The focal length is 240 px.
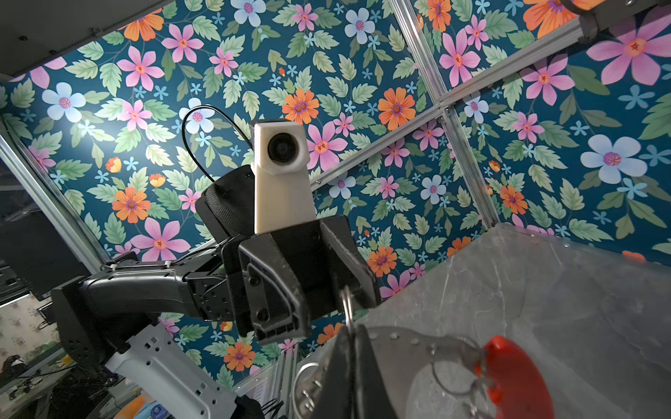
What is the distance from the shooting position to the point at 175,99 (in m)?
0.617

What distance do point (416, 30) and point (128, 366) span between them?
2.943 feet

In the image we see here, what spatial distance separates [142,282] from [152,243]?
1.567ft

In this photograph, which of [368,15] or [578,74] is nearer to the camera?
[578,74]

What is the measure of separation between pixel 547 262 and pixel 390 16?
72.5cm

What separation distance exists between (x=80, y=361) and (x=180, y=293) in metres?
0.196

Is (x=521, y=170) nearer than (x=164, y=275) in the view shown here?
No

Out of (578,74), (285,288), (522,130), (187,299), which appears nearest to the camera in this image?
(285,288)

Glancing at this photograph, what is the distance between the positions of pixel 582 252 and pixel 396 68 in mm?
623

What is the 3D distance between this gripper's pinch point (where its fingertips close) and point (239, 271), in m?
0.102

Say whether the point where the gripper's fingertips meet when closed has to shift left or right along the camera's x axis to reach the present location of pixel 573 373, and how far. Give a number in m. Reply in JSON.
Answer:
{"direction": "right", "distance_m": 0.315}

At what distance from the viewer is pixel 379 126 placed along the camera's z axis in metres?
0.711

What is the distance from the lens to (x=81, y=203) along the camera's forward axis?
60.3 centimetres

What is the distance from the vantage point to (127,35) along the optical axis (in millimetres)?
585

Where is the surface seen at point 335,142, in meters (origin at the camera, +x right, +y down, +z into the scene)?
(-0.046, -0.164, 0.697)

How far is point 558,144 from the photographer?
47.7 cm

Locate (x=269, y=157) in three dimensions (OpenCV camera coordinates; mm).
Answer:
(-56, -29, 162)

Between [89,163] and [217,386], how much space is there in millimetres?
619

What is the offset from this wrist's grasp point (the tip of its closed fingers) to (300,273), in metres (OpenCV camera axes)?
(-0.037, 0.001, 0.083)

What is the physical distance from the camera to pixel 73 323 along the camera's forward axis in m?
0.284

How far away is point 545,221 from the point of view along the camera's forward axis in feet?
1.967

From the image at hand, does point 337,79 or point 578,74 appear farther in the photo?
point 337,79

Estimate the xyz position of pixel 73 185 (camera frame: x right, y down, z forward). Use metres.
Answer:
(-0.708, -0.038, 0.596)

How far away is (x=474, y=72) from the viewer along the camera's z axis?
569 millimetres

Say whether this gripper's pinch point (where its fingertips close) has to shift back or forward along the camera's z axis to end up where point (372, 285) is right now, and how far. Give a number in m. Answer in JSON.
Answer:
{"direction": "forward", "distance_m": 0.031}

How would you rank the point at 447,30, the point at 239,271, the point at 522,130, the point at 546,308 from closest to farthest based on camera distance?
the point at 239,271
the point at 546,308
the point at 522,130
the point at 447,30

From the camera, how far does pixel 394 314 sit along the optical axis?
625mm
